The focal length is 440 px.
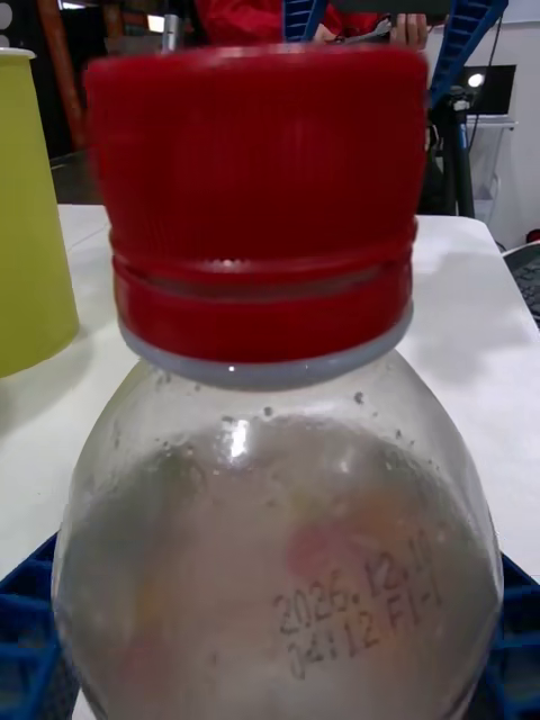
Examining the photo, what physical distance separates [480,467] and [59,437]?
279 mm

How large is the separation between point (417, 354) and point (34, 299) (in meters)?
0.325

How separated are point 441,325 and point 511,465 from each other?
0.179 m

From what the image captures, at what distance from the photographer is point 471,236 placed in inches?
24.73

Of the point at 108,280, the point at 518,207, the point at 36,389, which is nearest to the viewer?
the point at 36,389

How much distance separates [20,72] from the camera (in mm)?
311

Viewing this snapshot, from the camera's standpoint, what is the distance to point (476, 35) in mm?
315

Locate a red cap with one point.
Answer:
[259, 204]

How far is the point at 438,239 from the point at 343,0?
33.2cm

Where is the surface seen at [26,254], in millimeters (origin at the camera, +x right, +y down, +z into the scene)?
(-191, -85, 346)

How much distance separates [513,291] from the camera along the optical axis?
47.5 cm

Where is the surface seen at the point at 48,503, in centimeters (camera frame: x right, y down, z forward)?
(-12.9, 8.3, 25.8)

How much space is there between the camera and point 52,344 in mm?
394

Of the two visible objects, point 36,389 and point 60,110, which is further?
point 60,110

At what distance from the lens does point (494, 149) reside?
206.1 cm

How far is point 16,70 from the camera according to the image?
1.007ft

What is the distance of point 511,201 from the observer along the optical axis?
2136 millimetres

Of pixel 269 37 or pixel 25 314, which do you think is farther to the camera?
pixel 269 37
